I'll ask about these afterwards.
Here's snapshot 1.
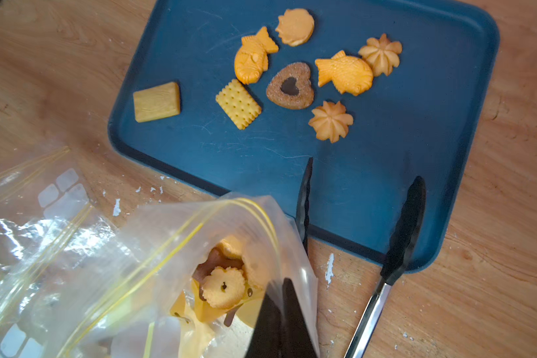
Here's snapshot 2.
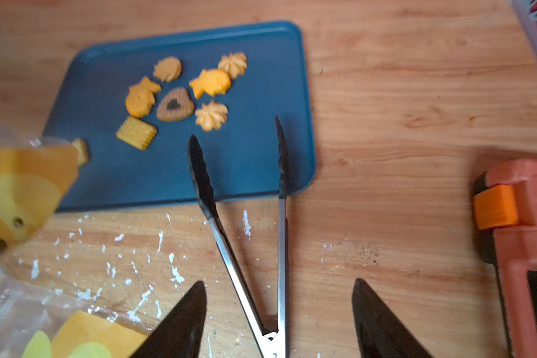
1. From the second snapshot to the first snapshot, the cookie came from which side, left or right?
left
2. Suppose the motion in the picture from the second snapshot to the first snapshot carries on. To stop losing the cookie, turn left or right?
right
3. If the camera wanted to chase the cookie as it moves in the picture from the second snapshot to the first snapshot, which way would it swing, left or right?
right
